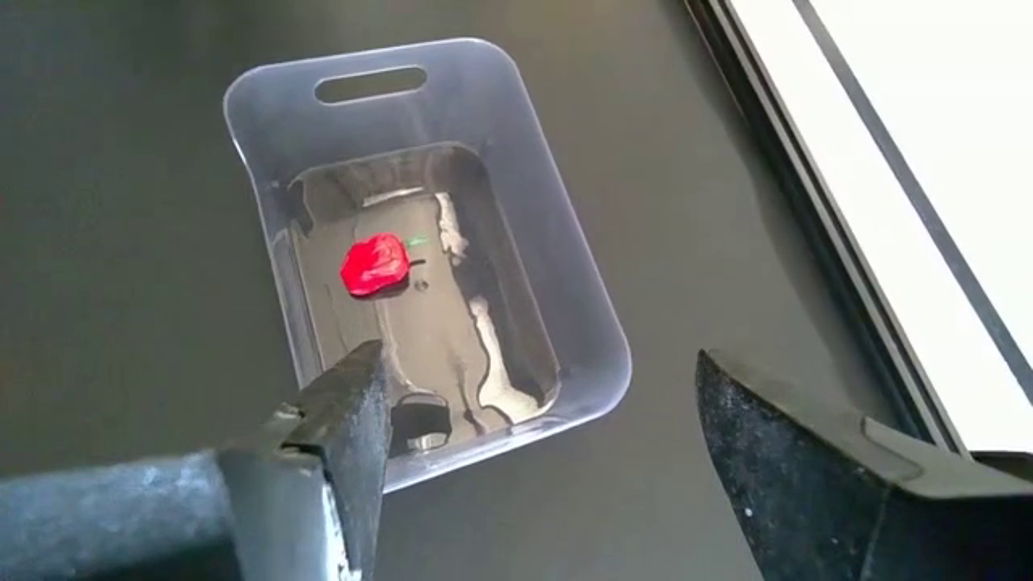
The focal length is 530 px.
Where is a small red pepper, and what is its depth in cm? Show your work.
Position in the image: (375, 268)
Endpoints: (341, 278), (406, 249)
Span in the image = sqrt((406 - 341)^2 + (278 - 249)^2) = 71 px
Actual span ≈ 4.0 cm
Depth = focal length * actual span / span in the image = 530 * 4.0 / 71 = 29.9 cm
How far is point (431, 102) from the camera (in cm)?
29.6
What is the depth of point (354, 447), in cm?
7.1
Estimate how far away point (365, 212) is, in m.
0.315
